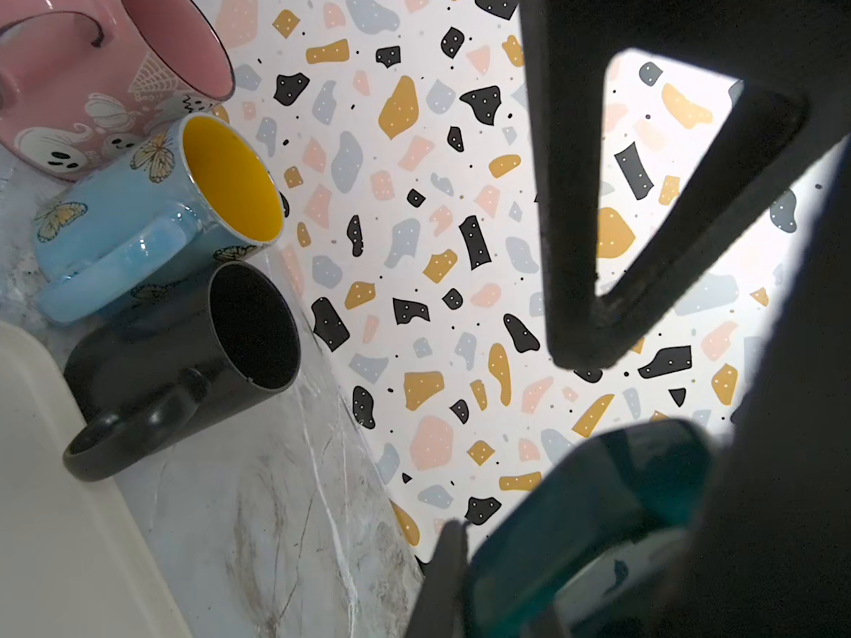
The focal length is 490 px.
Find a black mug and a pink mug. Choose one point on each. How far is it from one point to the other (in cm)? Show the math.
Black mug: pixel (191, 357), depth: about 25.5 cm
Pink mug: pixel (115, 61), depth: about 27.0 cm
Gap in the image plane: about 16.1 cm
Depth gap = 27.0 - 25.5 = 1.5 cm
Total distance = sqrt(gap in the image plane^2 + depth gap^2) = sqrt(16.1^2 + 1.5^2) = 16.2 cm
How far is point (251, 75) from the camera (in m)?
0.548
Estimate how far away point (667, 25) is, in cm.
6.7
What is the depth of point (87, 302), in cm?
23.9
